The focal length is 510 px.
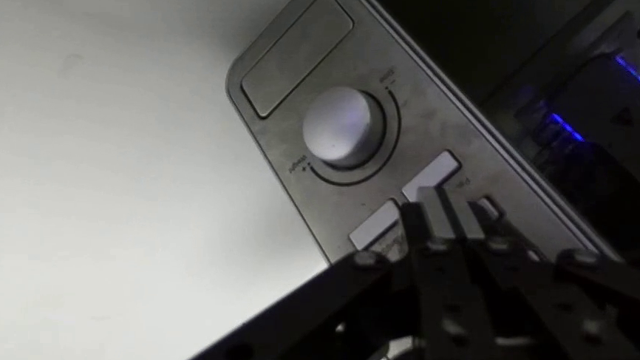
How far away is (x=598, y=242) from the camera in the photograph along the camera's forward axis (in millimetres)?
148

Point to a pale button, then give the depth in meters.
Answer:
[428,176], 0.179 meters

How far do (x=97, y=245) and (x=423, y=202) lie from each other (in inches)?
9.47

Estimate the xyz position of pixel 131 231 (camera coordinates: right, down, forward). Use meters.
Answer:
(-0.120, 0.033, 0.330)

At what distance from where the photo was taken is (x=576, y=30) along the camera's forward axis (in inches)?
6.49

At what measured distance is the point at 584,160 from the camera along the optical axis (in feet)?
0.520

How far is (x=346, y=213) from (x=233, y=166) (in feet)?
0.505

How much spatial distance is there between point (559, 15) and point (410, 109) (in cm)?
6.0

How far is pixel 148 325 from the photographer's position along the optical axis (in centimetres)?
44.8

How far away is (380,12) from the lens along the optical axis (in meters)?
0.204

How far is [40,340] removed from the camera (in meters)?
0.375

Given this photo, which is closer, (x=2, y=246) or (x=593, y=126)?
(x=593, y=126)

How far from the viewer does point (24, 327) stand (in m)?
0.352

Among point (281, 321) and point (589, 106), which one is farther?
point (589, 106)

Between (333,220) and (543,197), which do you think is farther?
(333,220)

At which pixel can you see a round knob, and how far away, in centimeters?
(341, 126), 19.0 centimeters

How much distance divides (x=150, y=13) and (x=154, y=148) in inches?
3.36

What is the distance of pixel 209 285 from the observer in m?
0.449

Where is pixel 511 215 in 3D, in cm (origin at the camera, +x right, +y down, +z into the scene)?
(6.2, 1.1, 16.2)
